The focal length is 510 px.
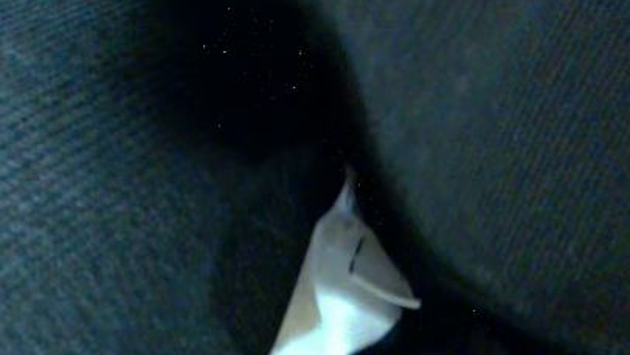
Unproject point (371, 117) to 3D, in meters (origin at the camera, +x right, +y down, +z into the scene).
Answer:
(0.010, -0.011, 0.091)

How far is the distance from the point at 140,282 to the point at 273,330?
0.083 ft

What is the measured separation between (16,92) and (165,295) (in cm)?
4.0

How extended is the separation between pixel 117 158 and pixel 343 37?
4.4 cm

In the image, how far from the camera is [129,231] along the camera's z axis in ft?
0.263

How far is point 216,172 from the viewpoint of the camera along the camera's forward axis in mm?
89

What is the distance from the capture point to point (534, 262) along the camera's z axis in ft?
0.311

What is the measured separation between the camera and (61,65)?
3.12 inches

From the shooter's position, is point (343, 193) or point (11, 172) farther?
point (343, 193)

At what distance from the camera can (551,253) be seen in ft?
0.312

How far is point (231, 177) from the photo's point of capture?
90 mm

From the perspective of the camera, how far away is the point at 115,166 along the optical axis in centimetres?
8.0

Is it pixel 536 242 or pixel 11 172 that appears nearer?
pixel 11 172

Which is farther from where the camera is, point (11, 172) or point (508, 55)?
point (508, 55)

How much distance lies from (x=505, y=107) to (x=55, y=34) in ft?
0.264

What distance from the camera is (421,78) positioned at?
0.302ft

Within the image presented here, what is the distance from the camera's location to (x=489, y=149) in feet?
0.314

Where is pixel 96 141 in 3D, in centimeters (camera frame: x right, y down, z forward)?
(-3.5, -0.6, 7.9)

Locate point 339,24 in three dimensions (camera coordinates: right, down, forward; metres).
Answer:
(0.004, -0.027, 0.088)

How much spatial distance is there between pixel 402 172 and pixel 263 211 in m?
0.027

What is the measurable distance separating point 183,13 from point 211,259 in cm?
4.5
